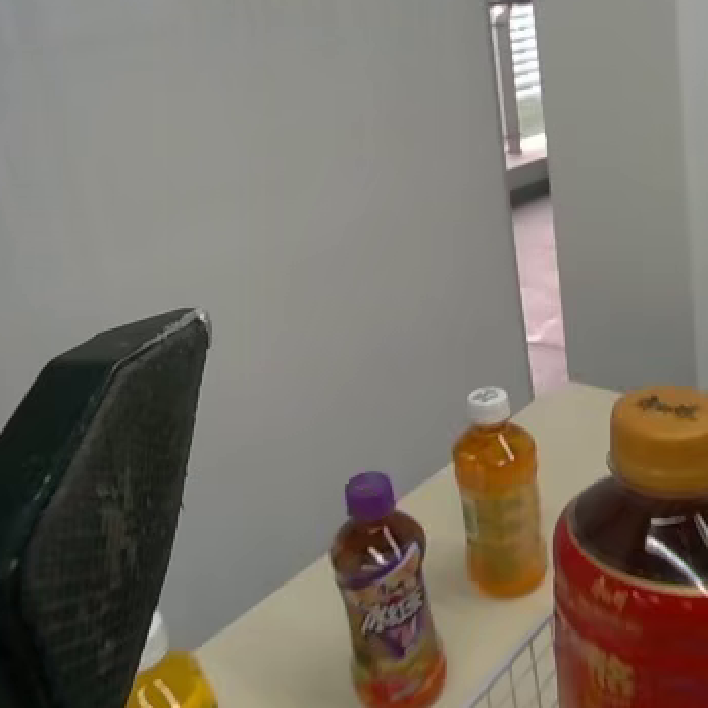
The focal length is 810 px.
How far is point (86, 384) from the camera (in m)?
0.074
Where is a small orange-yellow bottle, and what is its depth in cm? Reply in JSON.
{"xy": [492, 453], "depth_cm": 52.9}
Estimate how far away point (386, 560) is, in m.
0.466
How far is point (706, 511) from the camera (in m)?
0.210
